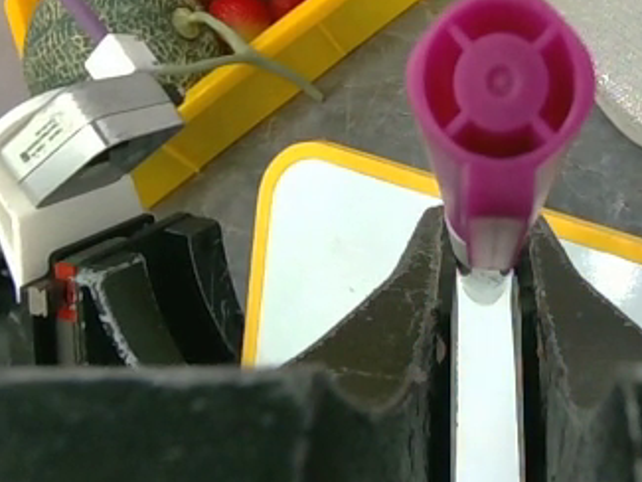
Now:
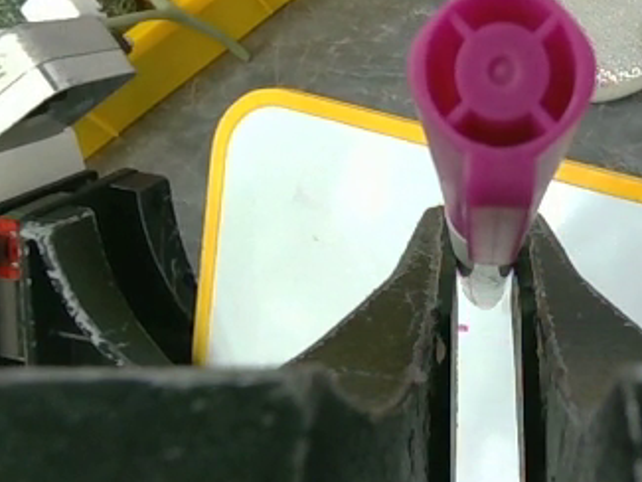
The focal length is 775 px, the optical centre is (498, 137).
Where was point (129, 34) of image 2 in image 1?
[203, 80]
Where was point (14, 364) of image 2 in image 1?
hidden
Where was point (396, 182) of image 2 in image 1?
hidden
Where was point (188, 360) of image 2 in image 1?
hidden
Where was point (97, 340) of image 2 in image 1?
hidden
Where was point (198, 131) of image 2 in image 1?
hidden
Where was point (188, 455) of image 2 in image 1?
on the gripper
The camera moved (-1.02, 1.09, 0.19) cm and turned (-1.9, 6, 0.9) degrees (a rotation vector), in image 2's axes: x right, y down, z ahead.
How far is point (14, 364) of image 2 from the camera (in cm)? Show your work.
In image 1: hidden, so can't triangulate
Depth by eye ≈ 24.6 cm
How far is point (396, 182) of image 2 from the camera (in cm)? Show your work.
In image 1: hidden, so can't triangulate
Depth by eye ≈ 23.4 cm
